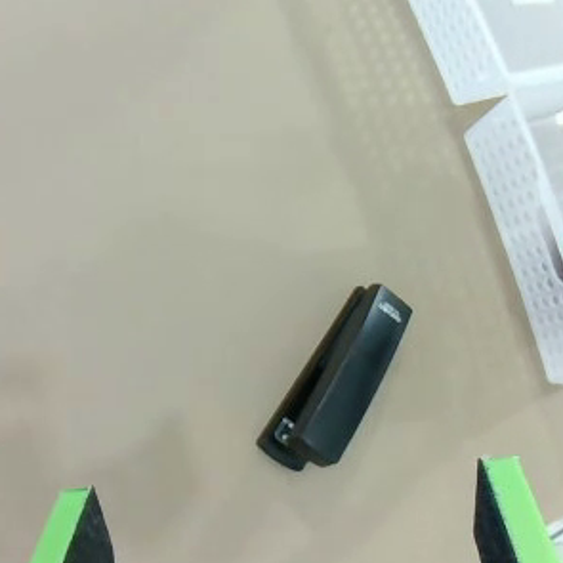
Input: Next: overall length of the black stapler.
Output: 12.0 cm
